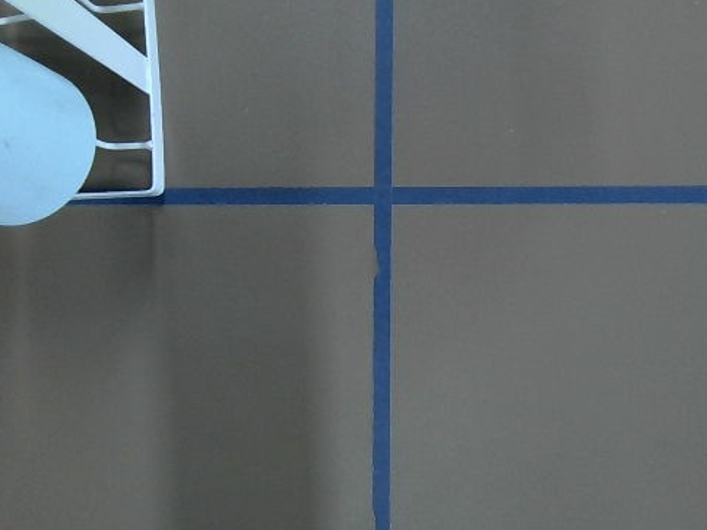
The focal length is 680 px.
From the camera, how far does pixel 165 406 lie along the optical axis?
39.4cm

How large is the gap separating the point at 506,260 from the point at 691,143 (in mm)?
120

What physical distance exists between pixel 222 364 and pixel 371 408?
89 millimetres

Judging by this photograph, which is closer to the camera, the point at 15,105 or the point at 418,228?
the point at 15,105

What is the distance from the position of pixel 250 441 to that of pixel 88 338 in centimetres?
11.1

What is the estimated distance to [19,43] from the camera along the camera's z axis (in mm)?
399

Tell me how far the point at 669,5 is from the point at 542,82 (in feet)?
0.268

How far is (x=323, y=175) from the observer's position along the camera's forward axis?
38.4cm

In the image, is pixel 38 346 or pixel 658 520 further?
pixel 38 346

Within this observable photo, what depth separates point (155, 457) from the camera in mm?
394

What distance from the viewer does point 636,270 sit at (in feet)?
1.205

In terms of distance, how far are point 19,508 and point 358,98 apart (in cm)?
30.8

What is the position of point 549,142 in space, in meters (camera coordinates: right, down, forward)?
(0.110, -0.069, 0.372)

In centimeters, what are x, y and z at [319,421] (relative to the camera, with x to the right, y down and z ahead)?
(-1.9, 8.9, 38.6)

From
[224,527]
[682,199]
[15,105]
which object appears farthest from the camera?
[224,527]

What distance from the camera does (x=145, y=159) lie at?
1.284 feet

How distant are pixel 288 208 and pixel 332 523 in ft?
0.596

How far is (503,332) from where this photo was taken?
375 mm

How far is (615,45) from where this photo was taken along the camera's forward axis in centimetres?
37.0

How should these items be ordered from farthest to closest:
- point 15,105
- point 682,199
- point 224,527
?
1. point 224,527
2. point 682,199
3. point 15,105

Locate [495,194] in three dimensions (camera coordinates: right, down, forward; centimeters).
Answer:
(8.0, -3.9, 37.4)

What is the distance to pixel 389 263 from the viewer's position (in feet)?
1.250
